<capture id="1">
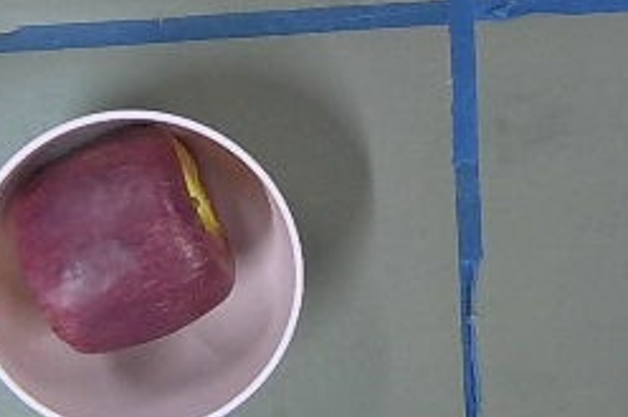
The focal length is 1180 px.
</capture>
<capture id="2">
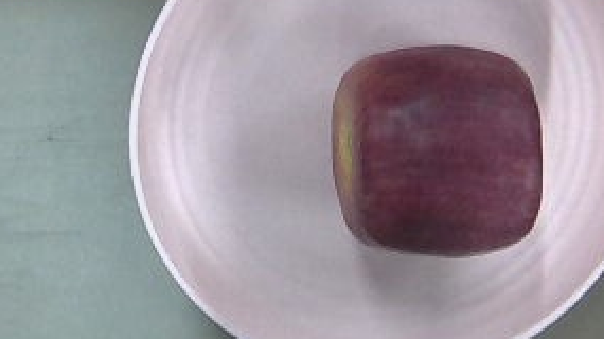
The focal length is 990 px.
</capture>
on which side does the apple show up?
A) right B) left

A

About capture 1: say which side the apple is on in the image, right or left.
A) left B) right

A

